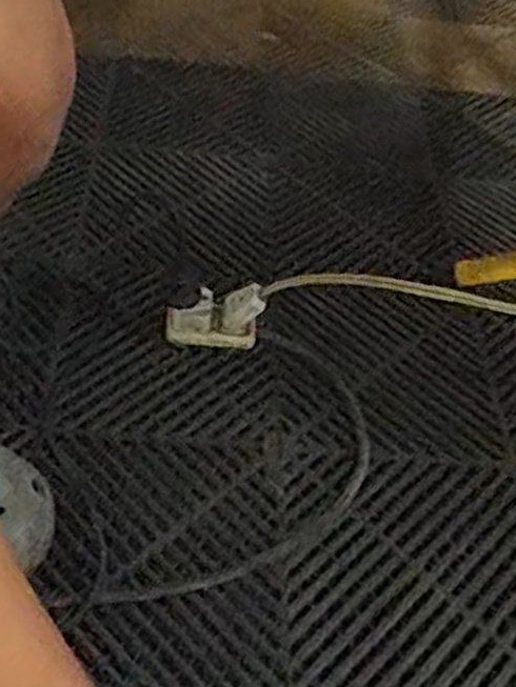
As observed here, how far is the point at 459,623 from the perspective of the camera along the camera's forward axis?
1.999 feet

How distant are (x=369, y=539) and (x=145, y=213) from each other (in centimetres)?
43.3

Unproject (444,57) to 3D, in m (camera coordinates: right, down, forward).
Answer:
(0.267, -0.411, 1.177)

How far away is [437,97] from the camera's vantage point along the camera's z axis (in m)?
1.08

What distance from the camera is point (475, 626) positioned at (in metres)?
0.61

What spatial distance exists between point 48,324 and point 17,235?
0.12 m

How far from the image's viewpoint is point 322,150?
0.99 m

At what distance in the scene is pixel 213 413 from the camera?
695 millimetres

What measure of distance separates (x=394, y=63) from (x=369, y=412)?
0.63 m

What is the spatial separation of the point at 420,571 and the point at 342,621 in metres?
0.07

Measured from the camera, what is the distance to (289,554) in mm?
627

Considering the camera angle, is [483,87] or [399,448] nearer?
[399,448]

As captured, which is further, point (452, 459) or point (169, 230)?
point (169, 230)

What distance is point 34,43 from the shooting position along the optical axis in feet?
0.94

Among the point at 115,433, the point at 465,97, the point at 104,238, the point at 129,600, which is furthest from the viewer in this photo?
the point at 465,97

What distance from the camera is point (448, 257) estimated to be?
86.5 centimetres

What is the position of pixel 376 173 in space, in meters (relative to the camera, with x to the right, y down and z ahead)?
(0.141, -0.203, 0.978)

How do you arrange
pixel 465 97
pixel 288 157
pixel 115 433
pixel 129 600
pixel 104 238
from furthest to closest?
pixel 465 97, pixel 288 157, pixel 104 238, pixel 115 433, pixel 129 600

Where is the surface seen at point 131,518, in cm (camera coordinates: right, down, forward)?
(-9.7, 13.3, 62.6)

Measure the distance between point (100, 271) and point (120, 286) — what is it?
1.22 inches

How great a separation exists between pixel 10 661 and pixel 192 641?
279 millimetres

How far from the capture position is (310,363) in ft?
2.45

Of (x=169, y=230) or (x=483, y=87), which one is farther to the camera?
(x=483, y=87)
